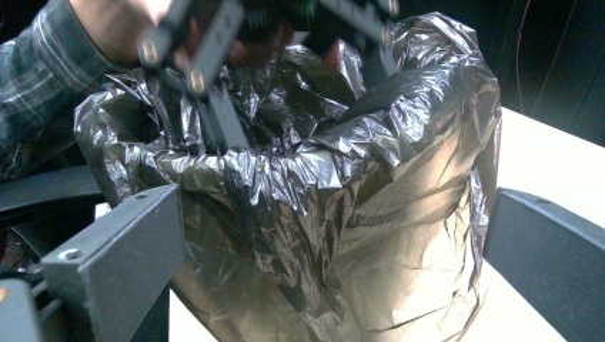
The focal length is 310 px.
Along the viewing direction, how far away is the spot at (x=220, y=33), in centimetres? About 14.0 centimetres.
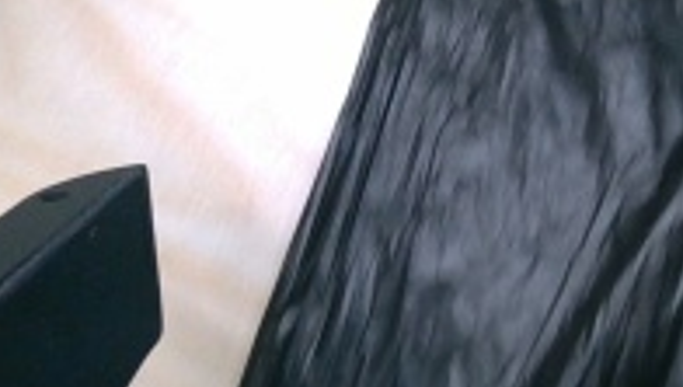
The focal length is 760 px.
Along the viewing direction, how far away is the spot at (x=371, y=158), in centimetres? About 14.6 centimetres.
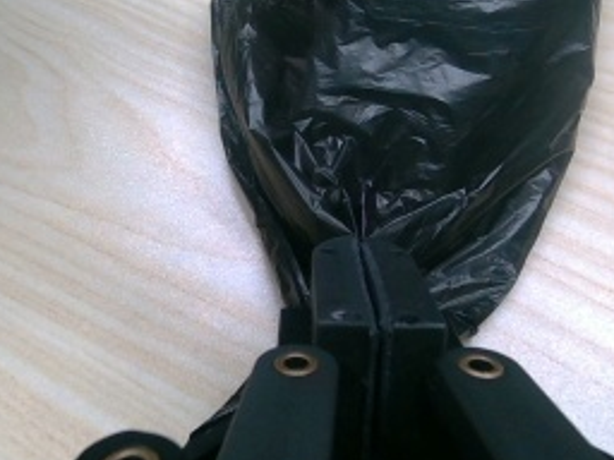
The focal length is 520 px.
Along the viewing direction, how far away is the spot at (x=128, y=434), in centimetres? About 6.0 centimetres.
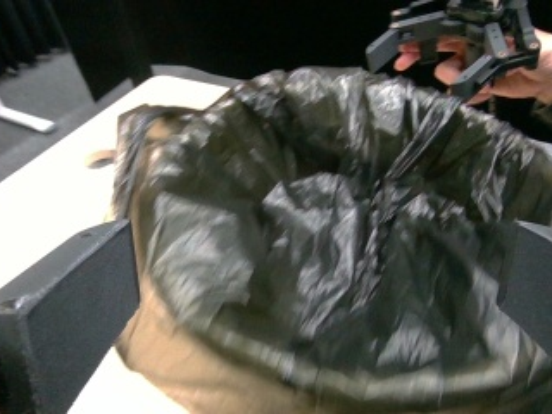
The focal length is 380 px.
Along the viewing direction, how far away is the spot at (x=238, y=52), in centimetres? About 153.5 centimetres.
